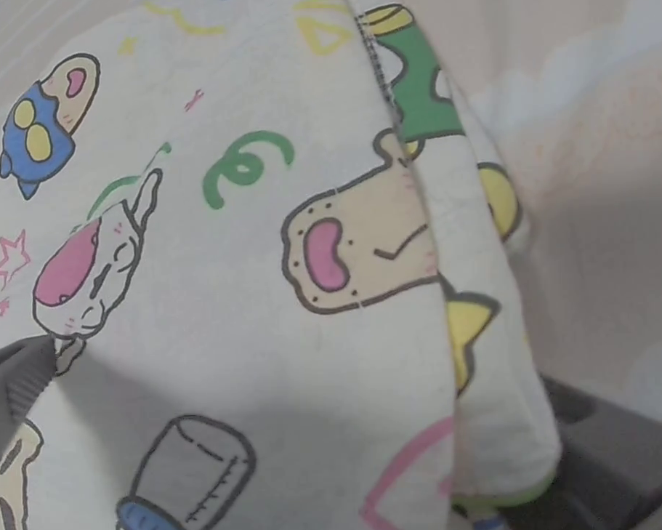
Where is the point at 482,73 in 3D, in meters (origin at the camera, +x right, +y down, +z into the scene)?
(0.041, -0.046, 0.089)

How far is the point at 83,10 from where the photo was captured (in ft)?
0.652

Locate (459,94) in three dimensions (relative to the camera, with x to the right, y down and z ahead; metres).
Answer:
(0.035, -0.041, 0.091)

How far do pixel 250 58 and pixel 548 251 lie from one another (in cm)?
10.0

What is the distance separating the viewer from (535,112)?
0.084 metres

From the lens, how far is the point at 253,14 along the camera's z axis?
10.9 centimetres

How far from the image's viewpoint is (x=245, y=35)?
108 millimetres

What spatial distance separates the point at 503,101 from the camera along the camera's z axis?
0.285 ft

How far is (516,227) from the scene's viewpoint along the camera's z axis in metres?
0.082

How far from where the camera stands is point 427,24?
9.6 cm

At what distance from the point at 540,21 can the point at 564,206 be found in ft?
0.166

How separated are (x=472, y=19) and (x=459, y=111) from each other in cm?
2.8

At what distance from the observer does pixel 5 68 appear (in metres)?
0.245

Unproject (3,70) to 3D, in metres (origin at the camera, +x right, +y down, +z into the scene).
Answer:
(-0.322, -0.179, 0.245)

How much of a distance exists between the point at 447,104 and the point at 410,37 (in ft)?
0.080

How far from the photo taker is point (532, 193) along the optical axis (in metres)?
0.082
